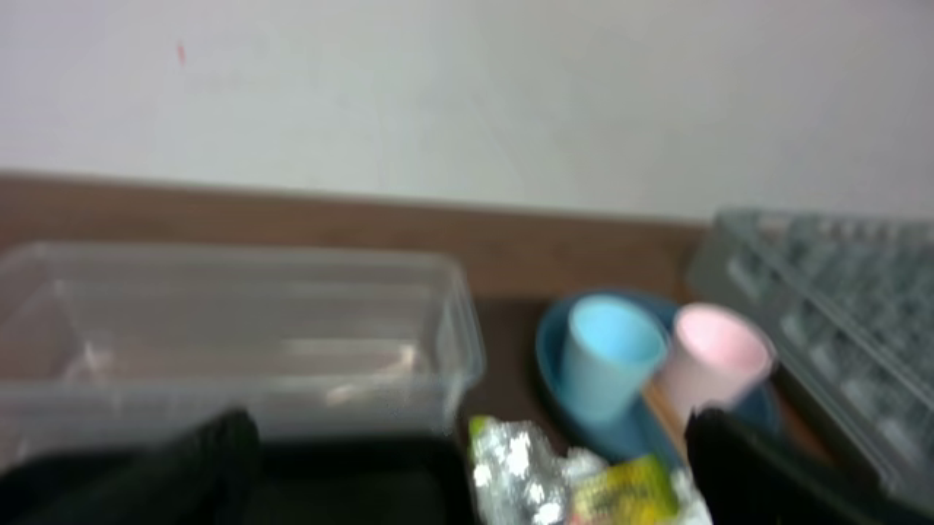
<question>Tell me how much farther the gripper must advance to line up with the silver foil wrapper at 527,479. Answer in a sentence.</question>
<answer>Projected onto the approach axis, the distance from the fingertips to the silver foil wrapper at 527,479 comes to 16.3 cm.</answer>
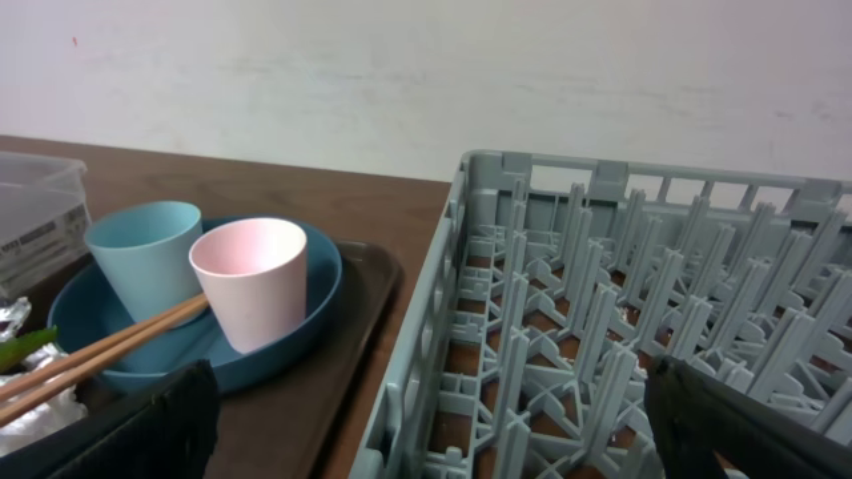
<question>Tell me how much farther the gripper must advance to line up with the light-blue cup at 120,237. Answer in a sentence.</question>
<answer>Projected onto the approach axis, the distance from the fingertips to the light-blue cup at 120,237 comes to 22.3 cm.</answer>
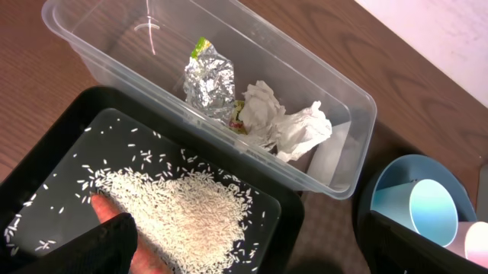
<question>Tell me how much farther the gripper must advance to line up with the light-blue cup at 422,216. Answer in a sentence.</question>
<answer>Projected onto the approach axis, the distance from the fingertips to the light-blue cup at 422,216 comes to 16.8 cm.</answer>
